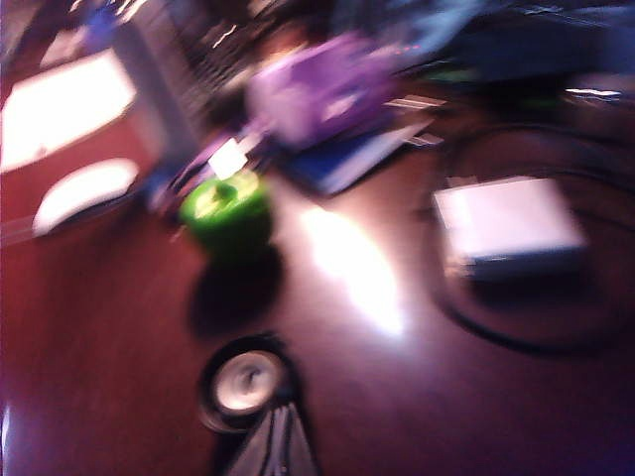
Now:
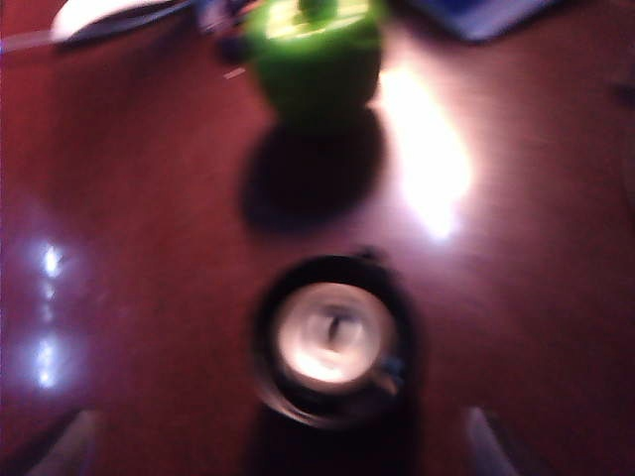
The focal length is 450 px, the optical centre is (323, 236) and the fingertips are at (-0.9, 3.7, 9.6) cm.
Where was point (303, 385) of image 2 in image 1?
[233, 414]
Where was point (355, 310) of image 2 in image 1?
[261, 366]
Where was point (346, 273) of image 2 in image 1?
[254, 346]
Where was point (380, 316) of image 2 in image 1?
[275, 366]
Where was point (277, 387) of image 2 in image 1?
[220, 420]
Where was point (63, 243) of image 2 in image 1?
[60, 370]
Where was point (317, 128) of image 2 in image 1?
[236, 262]
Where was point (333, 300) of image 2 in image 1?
[247, 363]
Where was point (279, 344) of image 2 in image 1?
[217, 396]
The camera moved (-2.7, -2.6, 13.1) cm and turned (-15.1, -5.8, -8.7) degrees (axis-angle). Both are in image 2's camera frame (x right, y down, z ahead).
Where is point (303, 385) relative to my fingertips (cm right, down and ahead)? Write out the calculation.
Match in image 1: (233, 414)
Lens distortion: small
Corrected for the turn = (233, 414) rotated by (15.1, 5.8, 8.7) degrees = (268, 275)
Disparity in y = 275 - 385 = -110 px
Pixels from centre = 275 - 236 = 39 px
Depth = (focal length × move down - pixels from centre × move ahead) / disparity = (450 × (-2.6) - 39 × 13.1) / (-110) = (-1170 - 510.9) / (-110) = -1680.9 / (-110) = 15.3 cm
Right of the camera = (x - centre x) × depth / focal length = (303 - 323) × 15.3 / 450 = -0.7 cm
Down from the camera = (y - centre y) × depth / focal length = (385 - 236) × 15.3 / 450 = 5.1 cm
Offset = (right, down, depth) - fingertips = (-0.7, 5.1, 15.3) - (-0.9, 3.7, 9.6) = (0.2, 1.4, 5.7) cm
Would the fingertips close on that exact spot? no
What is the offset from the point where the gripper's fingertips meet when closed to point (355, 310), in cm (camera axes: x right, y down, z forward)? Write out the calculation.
Match in image 1: (261, 366)
Lens distortion: small
Corrected for the turn = (261, 366) rotated by (15.1, 5.8, 8.7) degrees = (299, 237)
Disparity in y = 237 - 310 = -73 px
Pixels from centre = 237 - 236 = 1 px
Depth = (focal length × move down - pixels from centre × move ahead) / disparity = (450 × (-2.6) - 1 × 13.1) / (-73) = (-1170 - 13.1) / (-73) = -1183.1 / (-73) = 16.2 cm
Right of the camera = (x - centre x) × depth / focal length = (355 - 323) × 16.2 / 450 = 1.2 cm
Down from the camera = (y - centre y) × depth / focal length = (310 - 236) × 16.2 / 450 = 2.7 cm
Offset = (right, down, depth) - fingertips = (1.2, 2.7, 16.2) - (-0.9, 3.7, 9.6) = (2.1, -1.0, 6.6) cm
Would the fingertips close on that exact spot? no
